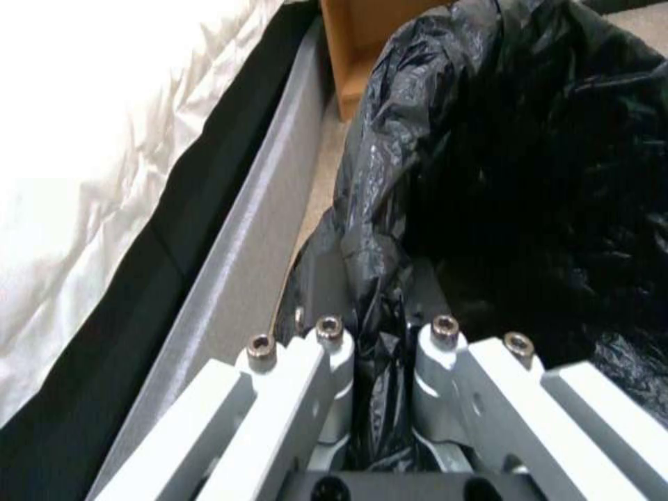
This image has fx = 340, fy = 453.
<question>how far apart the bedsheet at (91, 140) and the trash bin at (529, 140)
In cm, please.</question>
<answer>~34.7 cm.</answer>
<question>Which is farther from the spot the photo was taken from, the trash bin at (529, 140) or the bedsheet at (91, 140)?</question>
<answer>The bedsheet.</answer>
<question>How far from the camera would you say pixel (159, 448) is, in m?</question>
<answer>~0.067 m.</answer>
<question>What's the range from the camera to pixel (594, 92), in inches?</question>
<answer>~6.0 in.</answer>
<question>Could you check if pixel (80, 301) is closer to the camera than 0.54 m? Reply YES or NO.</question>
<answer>YES.</answer>
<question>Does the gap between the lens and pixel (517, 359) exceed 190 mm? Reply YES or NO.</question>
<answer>NO.</answer>
